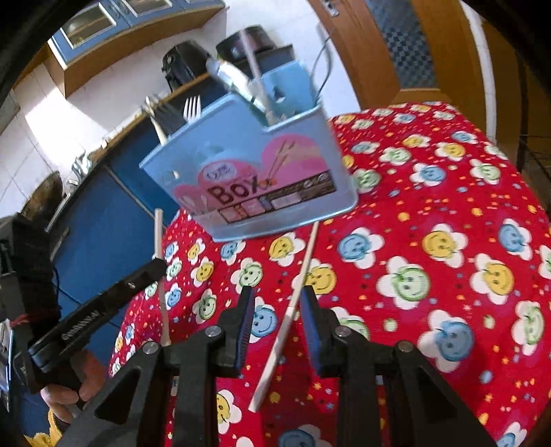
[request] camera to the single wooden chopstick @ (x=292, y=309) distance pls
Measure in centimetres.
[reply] 16 centimetres.
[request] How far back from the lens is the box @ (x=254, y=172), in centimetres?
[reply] Estimated at 17 centimetres.
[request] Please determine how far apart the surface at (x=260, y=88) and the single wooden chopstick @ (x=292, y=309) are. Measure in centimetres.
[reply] It comes to 20 centimetres.
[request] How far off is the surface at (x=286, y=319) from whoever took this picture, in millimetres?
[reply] That's 156 millimetres.
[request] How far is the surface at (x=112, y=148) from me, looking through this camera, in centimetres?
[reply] Estimated at 42 centimetres.
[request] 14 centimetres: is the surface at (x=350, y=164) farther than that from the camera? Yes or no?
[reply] yes
